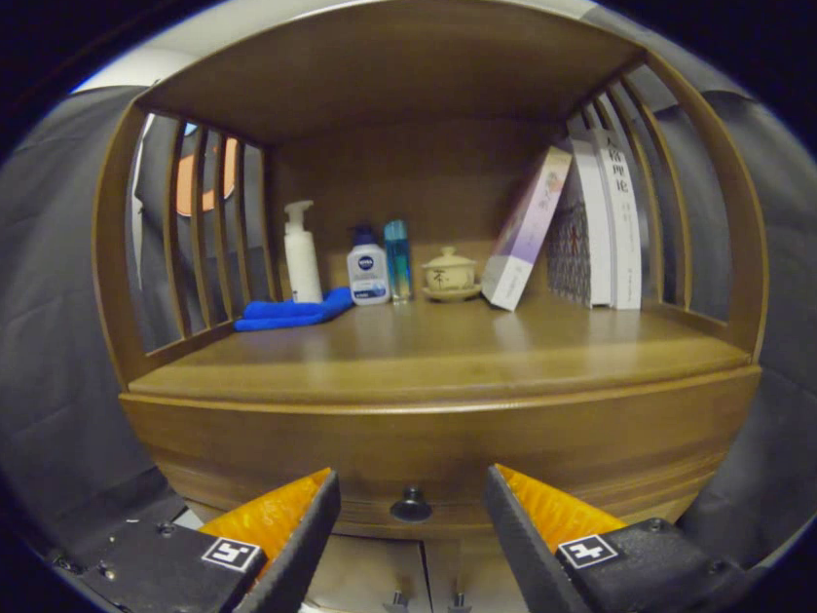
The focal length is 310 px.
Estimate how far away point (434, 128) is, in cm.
39.6
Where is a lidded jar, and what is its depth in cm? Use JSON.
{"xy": [450, 274], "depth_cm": 40.8}
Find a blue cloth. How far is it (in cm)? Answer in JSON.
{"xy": [293, 313], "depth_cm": 37.9}
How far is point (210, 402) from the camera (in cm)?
18.5
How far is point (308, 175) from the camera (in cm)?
44.6
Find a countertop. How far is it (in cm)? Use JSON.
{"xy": [441, 358], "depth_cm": 21.4}
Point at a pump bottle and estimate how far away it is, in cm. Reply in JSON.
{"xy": [302, 255], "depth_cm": 42.7}
